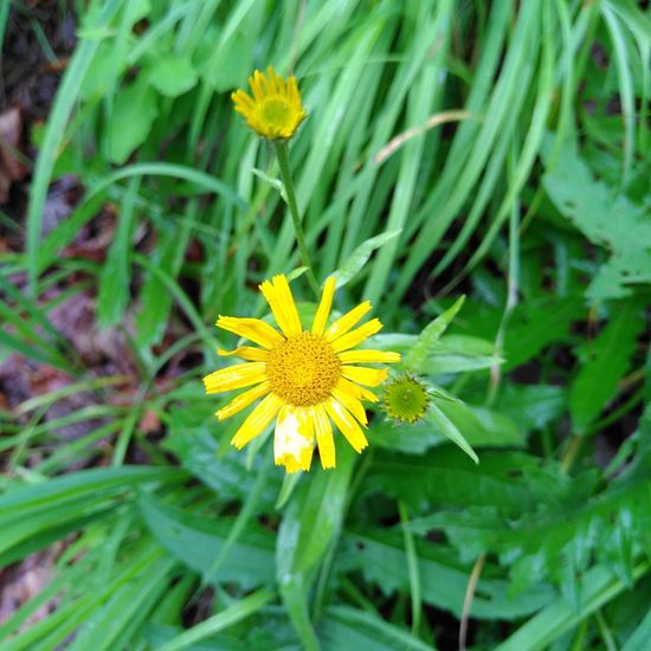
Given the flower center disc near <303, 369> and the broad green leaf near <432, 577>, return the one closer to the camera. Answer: The flower center disc is in front.
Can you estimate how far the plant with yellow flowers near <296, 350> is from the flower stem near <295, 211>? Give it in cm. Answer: My estimate is 3.5 cm.
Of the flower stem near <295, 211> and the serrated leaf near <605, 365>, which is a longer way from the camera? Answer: That's the serrated leaf.
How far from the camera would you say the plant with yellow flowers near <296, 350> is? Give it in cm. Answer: Looks like 26.8 cm.
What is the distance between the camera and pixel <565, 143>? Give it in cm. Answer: 34.9 cm from the camera.
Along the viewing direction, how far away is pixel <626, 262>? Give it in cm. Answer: It's roughly 32.4 cm from the lens.
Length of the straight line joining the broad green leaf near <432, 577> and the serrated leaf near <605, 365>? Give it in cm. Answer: Roughly 8.4 cm in a straight line.
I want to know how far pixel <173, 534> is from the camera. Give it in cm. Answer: Estimated at 33.2 cm.
